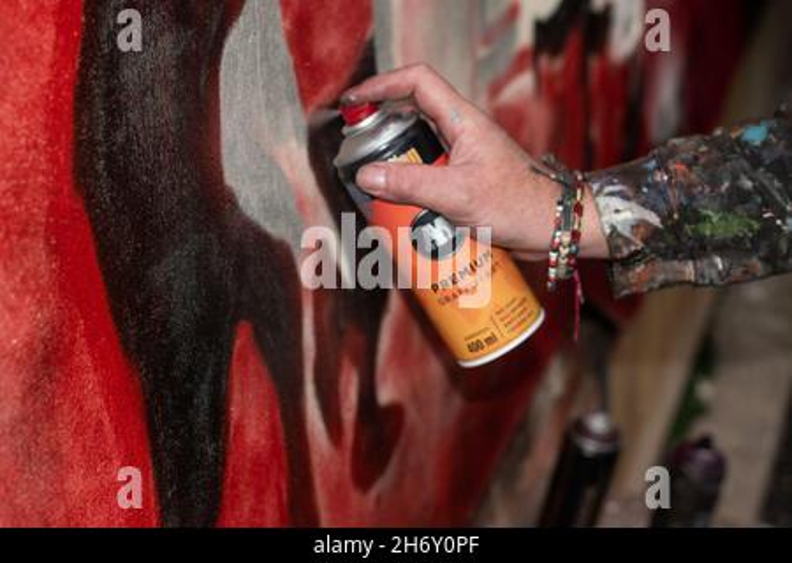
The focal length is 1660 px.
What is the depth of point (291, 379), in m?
1.121
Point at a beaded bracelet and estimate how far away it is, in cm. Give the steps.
Pixel: (564, 222)
Opposite edges: (553, 291), (564, 168)
Size in the image = √((564 - 553)² + (291 - 168)²) = 123 px
Real size ≈ 8.4 cm
Depth = focal length · real size / size in the image = 1660 · 8.4 / 123 = 113.4 cm
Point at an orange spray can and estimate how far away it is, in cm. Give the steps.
Pixel: (437, 245)
Opposite edges: (352, 108), (507, 350)
Size in the image = √((507 - 352)² + (350 - 108)²) = 287 px
Real size ≈ 18.6 cm
Depth = focal length · real size / size in the image = 1660 · 18.6 / 287 = 107.6 cm
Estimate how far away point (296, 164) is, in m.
1.078
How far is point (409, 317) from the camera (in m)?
1.287
